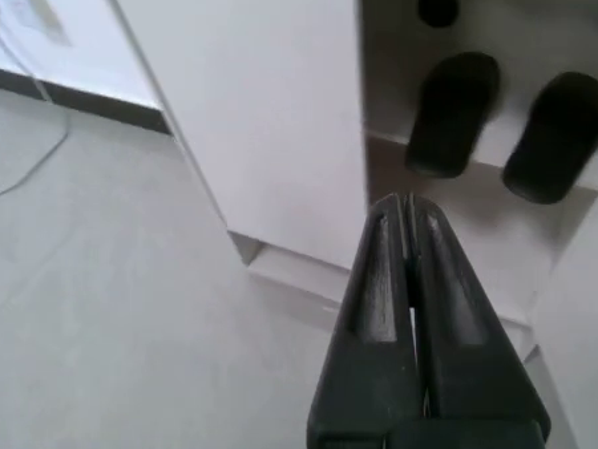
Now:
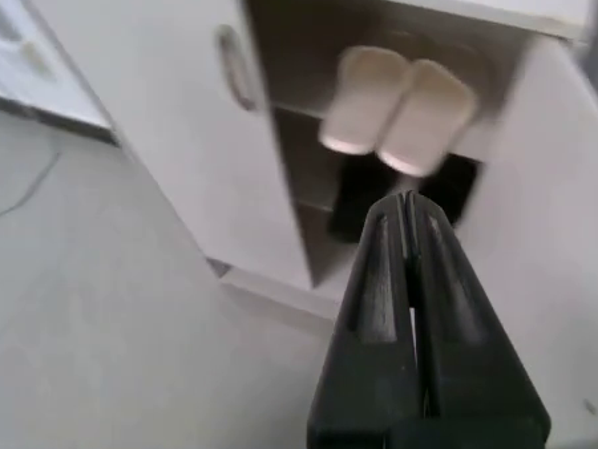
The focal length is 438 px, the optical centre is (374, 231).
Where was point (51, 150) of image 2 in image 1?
[61, 130]
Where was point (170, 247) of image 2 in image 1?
[191, 238]
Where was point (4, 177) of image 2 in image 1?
[4, 158]
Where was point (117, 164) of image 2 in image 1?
[134, 144]
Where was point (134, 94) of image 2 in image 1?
out of view
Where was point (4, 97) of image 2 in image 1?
[14, 70]
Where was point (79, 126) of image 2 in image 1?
[94, 103]
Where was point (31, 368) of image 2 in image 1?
[2, 384]
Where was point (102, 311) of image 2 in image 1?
[101, 313]
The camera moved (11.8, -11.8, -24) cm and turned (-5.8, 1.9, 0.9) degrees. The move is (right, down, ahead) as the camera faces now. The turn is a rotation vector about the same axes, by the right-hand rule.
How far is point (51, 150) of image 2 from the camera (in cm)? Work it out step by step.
Same point in image 1: (61, 130)
Lens distortion: small
Without the rotation = (61, 130) rotated by (5.8, -1.9, -0.9) degrees = (27, 84)
Parallax in y = 84 - 150 = -66 px
Pixels from centre = 84 - 231 = -147 px
Depth = (focal length * move down - pixels from centre * move ahead) / parallax = (438 * (-11.8) - (-147) * (-24)) / (-66) = (-5168.4 - 3528) / (-66) = -8696.4 / (-66) = 131.8 cm
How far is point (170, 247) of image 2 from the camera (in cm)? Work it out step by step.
Same point in image 1: (191, 238)
Lens distortion: small
Without the rotation = (191, 238) rotated by (5.8, -1.9, -0.9) degrees = (173, 196)
Parallax in y = 196 - 247 = -51 px
Pixels from centre = 196 - 231 = -35 px
Depth = (focal length * move down - pixels from centre * move ahead) / parallax = (438 * (-11.8) - (-35) * (-24)) / (-51) = (-5168.4 - 840) / (-51) = -6008.4 / (-51) = 117.8 cm
